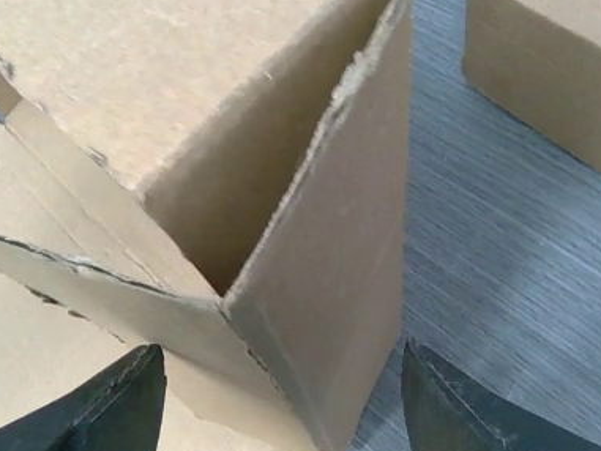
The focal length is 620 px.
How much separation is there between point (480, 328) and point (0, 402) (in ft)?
0.79

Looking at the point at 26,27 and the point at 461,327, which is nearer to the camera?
the point at 26,27

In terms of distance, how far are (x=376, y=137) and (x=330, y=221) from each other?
19 mm

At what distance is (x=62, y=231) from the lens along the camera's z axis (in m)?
0.33

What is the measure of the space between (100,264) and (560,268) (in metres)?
0.22

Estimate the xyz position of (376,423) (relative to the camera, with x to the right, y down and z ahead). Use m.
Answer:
(0.031, 0.082, 0.252)

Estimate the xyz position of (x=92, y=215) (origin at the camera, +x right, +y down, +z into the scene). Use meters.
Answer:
(-0.110, -0.005, 0.327)

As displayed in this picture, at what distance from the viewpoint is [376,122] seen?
118 millimetres

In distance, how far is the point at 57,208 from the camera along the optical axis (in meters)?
0.34

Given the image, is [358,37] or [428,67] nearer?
[358,37]

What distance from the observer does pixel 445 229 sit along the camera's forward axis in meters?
0.27

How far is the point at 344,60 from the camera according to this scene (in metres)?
0.11

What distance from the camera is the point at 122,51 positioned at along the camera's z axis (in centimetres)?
10.4

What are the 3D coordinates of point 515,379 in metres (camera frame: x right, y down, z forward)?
(0.085, 0.061, 0.241)

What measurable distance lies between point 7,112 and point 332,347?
294 millimetres

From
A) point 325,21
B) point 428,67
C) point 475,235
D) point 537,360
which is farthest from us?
point 428,67

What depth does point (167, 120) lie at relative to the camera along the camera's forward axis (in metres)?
0.09

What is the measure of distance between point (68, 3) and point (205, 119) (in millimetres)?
41

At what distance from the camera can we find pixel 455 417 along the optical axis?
98mm

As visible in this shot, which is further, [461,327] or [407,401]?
[461,327]

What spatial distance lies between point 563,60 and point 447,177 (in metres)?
0.07

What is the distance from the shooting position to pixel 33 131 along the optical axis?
356 millimetres

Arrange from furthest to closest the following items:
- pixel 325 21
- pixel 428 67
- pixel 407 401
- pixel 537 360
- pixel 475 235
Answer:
pixel 428 67
pixel 475 235
pixel 537 360
pixel 407 401
pixel 325 21
